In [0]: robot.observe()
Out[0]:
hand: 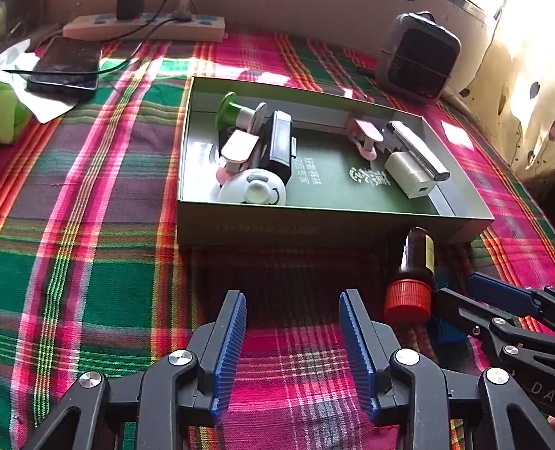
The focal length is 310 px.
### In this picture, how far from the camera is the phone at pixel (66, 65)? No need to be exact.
Approximately 237mm.

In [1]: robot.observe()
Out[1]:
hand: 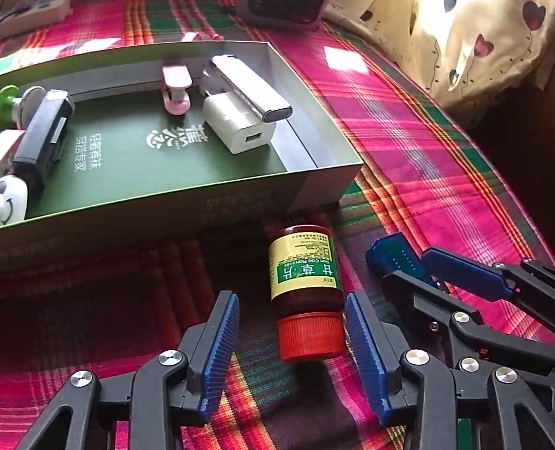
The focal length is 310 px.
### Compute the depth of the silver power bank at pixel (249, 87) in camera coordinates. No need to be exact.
Approximately 186mm.

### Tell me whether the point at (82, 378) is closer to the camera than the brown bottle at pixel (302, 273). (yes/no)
Yes.

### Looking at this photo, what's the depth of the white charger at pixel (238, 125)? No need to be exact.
Approximately 176mm.

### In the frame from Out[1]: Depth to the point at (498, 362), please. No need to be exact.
Approximately 89mm.

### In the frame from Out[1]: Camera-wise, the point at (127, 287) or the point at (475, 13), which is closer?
The point at (127, 287).

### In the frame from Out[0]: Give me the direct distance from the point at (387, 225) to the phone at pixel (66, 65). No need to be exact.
Approximately 343mm.

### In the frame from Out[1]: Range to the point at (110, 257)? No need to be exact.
Approximately 133mm.

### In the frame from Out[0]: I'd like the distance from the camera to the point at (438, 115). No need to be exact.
Approximately 438mm.

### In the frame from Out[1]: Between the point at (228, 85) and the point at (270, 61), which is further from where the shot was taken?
The point at (270, 61).

